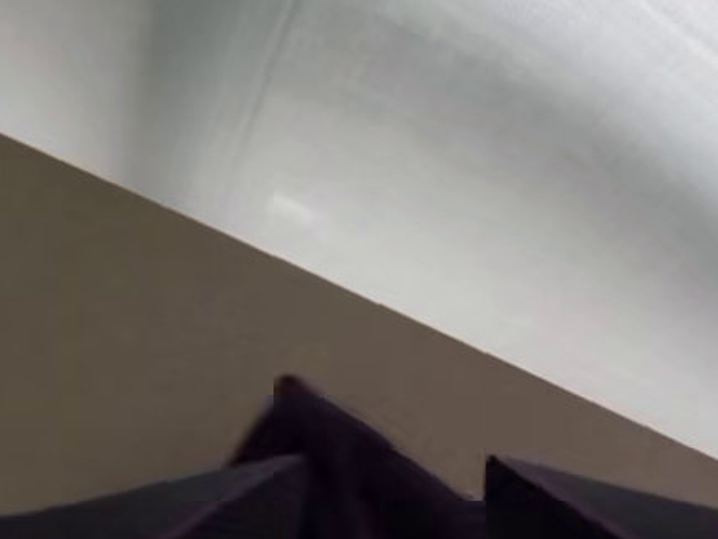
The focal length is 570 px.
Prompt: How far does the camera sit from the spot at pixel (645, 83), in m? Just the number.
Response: 0.268

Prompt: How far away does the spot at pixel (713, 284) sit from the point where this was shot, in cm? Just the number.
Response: 36.4

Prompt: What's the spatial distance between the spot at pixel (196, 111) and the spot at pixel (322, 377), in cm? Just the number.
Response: 19.4

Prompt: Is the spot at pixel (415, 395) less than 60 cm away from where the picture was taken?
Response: yep

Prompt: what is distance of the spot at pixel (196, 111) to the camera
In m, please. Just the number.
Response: 0.355

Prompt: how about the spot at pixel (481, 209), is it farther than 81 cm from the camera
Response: nope

